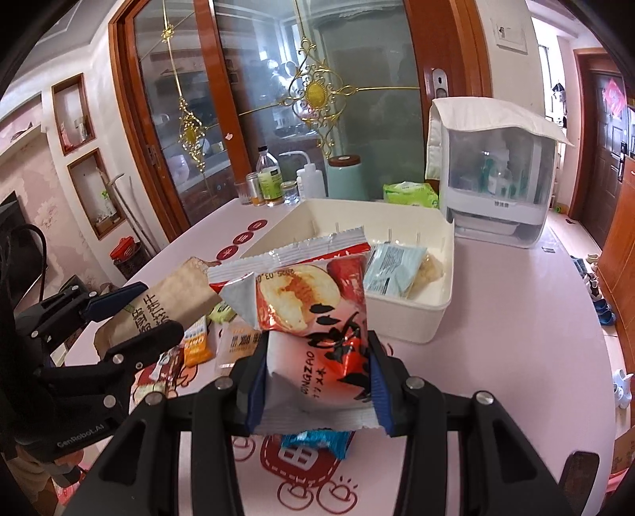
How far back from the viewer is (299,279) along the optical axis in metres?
0.107

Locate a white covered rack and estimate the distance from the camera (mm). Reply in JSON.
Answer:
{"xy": [496, 183], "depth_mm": 350}

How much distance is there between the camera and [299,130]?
25.70 inches

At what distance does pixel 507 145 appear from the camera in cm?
30.1

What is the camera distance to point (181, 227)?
1.293m

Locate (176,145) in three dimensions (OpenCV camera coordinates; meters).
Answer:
(-0.748, -0.670, 0.988)

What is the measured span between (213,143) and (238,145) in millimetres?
219

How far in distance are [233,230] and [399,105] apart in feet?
1.907

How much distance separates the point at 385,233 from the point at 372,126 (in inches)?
13.28

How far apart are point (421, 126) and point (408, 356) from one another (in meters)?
0.563

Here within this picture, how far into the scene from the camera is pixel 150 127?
2.886ft

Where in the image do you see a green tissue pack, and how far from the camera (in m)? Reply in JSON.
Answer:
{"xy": [409, 193], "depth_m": 0.519}

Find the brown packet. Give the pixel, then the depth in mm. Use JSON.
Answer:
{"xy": [167, 302], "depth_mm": 134}

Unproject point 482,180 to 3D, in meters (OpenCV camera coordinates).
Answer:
(0.316, -0.179, 0.366)

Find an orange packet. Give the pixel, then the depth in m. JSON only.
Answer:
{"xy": [195, 345], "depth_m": 0.330}

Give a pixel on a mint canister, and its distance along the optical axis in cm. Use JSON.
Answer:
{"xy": [345, 177], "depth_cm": 57.7}

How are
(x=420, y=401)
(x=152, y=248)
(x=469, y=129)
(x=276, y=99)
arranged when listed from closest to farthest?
1. (x=420, y=401)
2. (x=469, y=129)
3. (x=276, y=99)
4. (x=152, y=248)

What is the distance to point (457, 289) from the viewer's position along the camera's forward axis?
356mm

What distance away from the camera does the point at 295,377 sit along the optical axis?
0.289 ft

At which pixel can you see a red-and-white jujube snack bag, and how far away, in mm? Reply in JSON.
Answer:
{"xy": [314, 310], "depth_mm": 100}

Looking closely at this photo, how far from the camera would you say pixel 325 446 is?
19.9cm

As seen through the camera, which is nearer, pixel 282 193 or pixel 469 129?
pixel 469 129

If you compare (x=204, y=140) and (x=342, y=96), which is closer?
(x=342, y=96)
